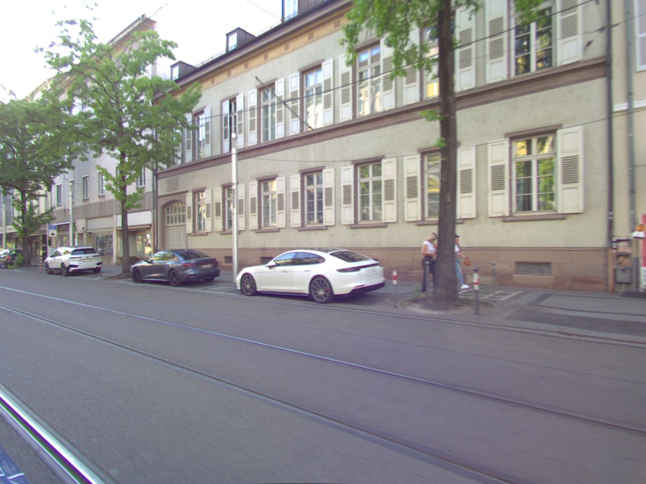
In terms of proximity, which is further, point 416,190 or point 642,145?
point 416,190

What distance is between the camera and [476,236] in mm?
13322

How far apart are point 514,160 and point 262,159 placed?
1135cm

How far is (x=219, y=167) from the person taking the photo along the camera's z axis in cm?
2182

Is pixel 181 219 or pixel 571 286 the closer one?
pixel 571 286

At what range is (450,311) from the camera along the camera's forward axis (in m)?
9.13

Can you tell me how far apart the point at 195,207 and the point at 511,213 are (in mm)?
17273

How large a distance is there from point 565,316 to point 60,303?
12637 millimetres

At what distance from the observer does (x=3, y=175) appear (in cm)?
3036

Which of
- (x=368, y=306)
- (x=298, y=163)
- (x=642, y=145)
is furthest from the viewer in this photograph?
(x=298, y=163)

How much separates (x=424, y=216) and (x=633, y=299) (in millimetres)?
6327

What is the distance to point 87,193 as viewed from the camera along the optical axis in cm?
3350

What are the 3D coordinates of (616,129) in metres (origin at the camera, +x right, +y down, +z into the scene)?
(7.78, -2.91, 11.10)

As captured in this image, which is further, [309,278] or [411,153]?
[411,153]

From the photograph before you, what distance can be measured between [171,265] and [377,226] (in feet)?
26.7

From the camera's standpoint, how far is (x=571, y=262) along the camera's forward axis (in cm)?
1167

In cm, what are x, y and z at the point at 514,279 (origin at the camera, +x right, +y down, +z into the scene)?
(579, 111, 1254)

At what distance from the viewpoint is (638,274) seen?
35.2 feet

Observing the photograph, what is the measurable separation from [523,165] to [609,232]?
125 inches

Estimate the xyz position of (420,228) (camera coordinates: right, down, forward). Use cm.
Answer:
(343, -49, 1456)

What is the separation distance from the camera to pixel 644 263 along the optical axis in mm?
10342

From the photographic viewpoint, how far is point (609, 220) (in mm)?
11199

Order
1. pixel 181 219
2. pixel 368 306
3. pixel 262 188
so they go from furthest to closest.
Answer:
pixel 181 219
pixel 262 188
pixel 368 306
